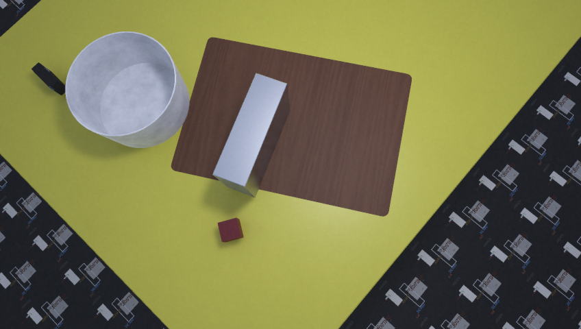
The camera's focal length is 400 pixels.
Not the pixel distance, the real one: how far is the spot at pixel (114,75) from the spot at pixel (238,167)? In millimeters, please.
364 mm
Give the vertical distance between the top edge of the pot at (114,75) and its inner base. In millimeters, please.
100 mm
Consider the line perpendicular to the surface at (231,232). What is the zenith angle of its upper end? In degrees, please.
0 degrees
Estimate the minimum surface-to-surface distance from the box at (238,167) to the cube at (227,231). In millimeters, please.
46 mm
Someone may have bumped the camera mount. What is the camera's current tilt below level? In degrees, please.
77 degrees
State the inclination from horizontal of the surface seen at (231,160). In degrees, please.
0 degrees
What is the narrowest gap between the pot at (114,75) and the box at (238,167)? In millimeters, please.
121 mm
